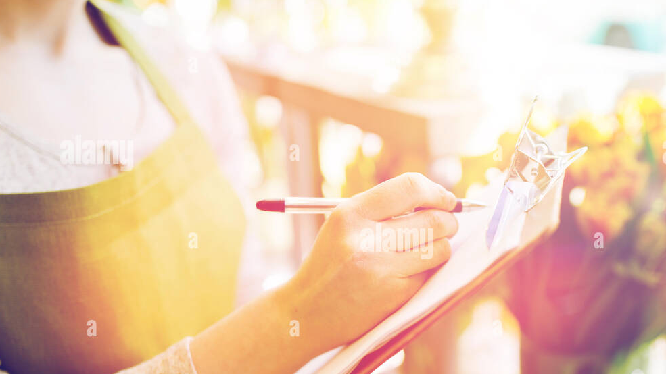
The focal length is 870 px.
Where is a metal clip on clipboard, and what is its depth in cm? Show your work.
Location: (526, 178)
Edge pixels: (489, 248), (537, 98)
Apparent span = √((537 - 489)² + (248 - 98)²) = 157 px
Physical span ≈ 8.0 cm
Depth = focal length · physical span / apparent span = 870 · 8.0 / 157 = 44.3 cm
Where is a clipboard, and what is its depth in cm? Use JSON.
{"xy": [397, 341], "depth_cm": 40.6}
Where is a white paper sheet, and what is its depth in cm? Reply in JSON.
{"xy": [359, 349], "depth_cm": 41.0}
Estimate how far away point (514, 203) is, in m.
0.435
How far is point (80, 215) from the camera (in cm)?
48.1
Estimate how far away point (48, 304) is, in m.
0.479
